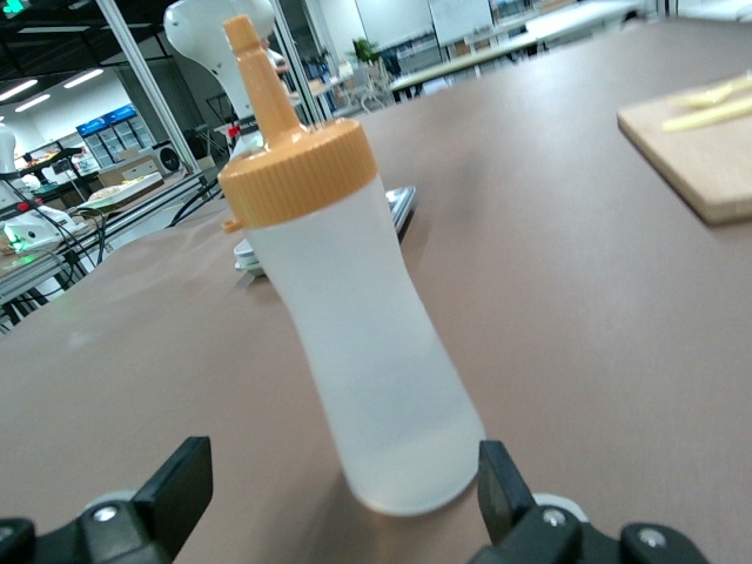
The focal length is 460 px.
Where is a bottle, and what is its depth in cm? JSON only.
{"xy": [307, 200], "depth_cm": 13.6}
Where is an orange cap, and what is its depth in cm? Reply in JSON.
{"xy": [309, 169], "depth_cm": 13.3}
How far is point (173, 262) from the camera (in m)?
0.71
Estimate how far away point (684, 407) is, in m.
0.20
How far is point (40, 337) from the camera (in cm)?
60.1
